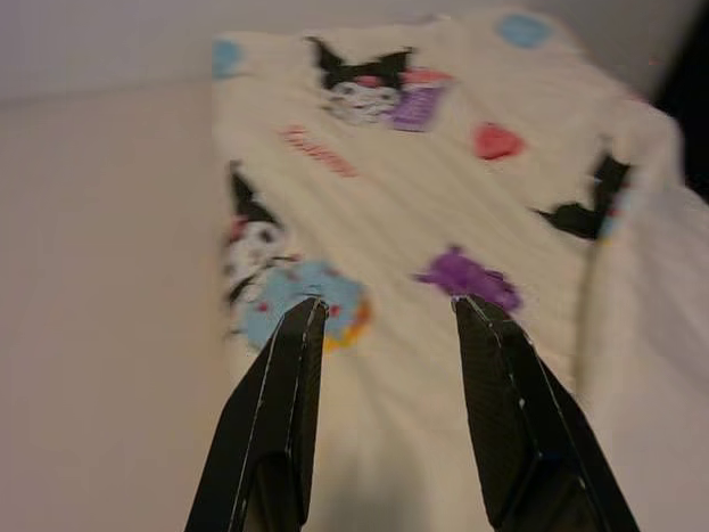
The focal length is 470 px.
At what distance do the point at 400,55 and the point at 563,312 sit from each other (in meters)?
0.56

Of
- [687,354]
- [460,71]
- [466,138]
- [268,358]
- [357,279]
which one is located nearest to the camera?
[268,358]

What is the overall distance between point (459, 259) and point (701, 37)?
0.92 meters

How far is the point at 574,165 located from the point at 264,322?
468 mm

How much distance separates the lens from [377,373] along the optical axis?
0.44 m

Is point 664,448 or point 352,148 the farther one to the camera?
point 352,148

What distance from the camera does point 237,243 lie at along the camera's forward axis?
52.7cm

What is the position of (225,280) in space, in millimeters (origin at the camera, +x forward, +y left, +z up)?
(512, 139, -16)

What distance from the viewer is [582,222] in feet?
1.88

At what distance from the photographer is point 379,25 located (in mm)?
878

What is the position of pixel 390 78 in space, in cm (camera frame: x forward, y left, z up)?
(79.5, -6.2, 31.9)

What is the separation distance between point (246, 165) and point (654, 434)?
0.52m

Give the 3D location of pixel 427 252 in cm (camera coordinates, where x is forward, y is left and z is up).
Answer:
(55.0, -8.6, 1.6)

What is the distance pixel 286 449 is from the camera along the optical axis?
2.62 inches

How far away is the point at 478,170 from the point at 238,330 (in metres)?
0.39

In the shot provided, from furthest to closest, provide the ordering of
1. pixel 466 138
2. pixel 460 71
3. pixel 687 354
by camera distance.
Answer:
pixel 460 71
pixel 466 138
pixel 687 354

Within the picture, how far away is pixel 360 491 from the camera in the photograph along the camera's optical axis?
37.1 centimetres

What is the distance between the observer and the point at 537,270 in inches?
20.67

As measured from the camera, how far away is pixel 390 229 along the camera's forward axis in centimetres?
57.5

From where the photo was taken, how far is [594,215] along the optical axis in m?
0.57

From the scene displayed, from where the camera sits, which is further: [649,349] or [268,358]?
[649,349]

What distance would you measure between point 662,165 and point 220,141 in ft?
1.88
